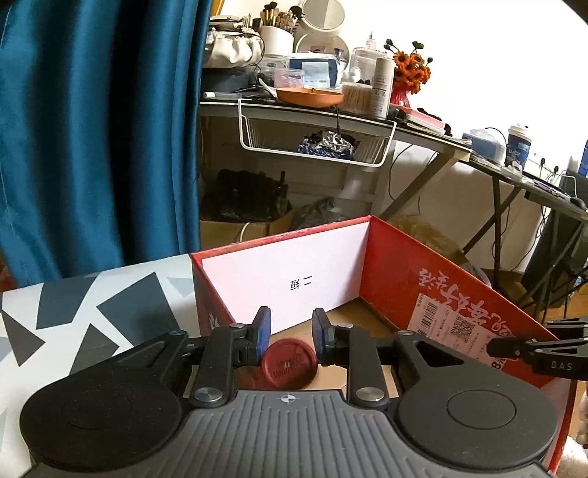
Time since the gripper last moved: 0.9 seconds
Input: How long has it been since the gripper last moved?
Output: 0.9 seconds
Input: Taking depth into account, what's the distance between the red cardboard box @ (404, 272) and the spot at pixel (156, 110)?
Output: 42.3 centimeters
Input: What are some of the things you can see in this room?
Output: A curtain, an open box, flowers, a mirror and brushes
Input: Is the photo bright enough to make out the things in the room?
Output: Yes, it's well lit
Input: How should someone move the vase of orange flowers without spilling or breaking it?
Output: Hold the vase steady with both hands and keep it upright.
